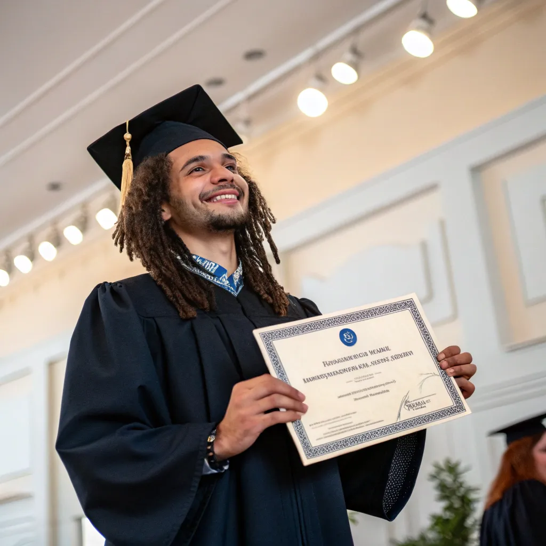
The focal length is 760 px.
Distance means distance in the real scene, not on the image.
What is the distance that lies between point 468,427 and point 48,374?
3.25 meters

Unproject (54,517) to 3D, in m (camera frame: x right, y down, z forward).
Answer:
(-1.48, 1.65, 5.15)

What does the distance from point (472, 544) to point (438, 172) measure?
1.67 metres

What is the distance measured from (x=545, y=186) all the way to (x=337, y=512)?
2096 mm

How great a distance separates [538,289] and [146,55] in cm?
221

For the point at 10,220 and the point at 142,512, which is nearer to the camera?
the point at 142,512

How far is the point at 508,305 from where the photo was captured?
129 inches

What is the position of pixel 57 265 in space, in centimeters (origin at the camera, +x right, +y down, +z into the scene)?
(-160, -6, 568)

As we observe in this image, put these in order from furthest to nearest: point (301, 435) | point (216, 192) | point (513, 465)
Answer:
point (513, 465) → point (216, 192) → point (301, 435)

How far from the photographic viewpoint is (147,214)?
2.03m

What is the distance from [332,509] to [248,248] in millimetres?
791

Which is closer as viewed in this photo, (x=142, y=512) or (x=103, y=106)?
(x=142, y=512)

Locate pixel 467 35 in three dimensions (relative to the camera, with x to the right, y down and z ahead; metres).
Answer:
(0.93, -1.14, 3.64)

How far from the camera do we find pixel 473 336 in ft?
10.8

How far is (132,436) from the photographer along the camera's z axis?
57.7 inches

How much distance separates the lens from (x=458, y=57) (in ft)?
12.1

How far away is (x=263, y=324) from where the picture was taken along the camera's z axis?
1.81 meters

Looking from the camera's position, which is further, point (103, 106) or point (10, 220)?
point (10, 220)

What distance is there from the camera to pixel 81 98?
13.7 feet

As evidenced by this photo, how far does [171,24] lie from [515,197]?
5.91 feet

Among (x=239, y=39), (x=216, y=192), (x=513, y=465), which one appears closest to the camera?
(x=216, y=192)

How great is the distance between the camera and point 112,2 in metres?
3.45

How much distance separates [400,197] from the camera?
12.2 ft
